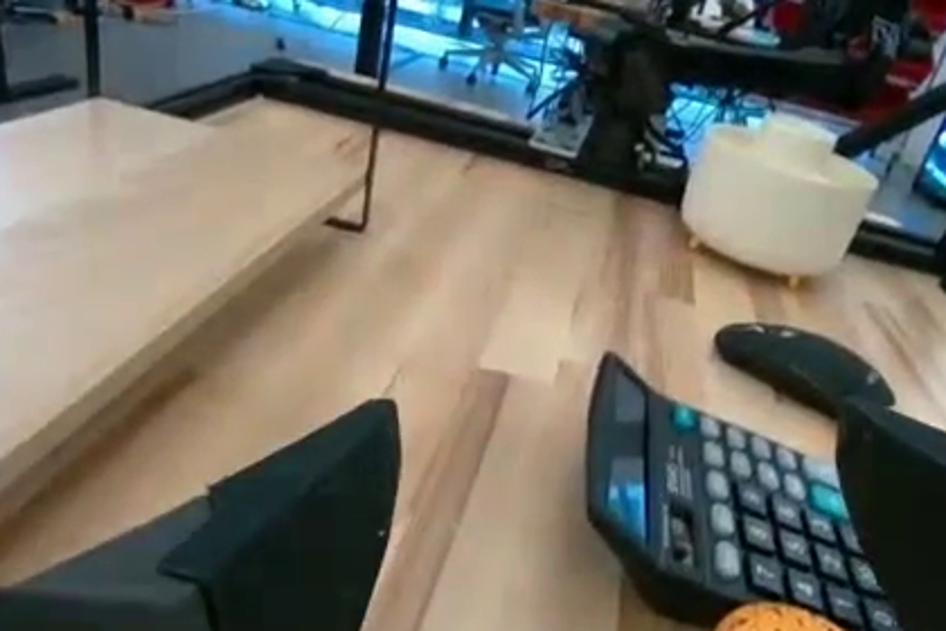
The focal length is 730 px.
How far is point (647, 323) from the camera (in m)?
0.529
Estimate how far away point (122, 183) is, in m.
0.421
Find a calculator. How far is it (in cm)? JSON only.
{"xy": [719, 519], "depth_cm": 31.1}
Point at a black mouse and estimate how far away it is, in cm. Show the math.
Location: (805, 363)
Opposite edges: (725, 328), (888, 405)
Apparent span = sqrt((888 - 725)**2 + (405 - 328)**2) = 180 px
Actual span ~ 11.8 cm
Distance = focal length * actual span / apparent span = 730 * 11.8 / 180 = 47.9 cm
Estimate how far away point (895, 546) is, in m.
0.090
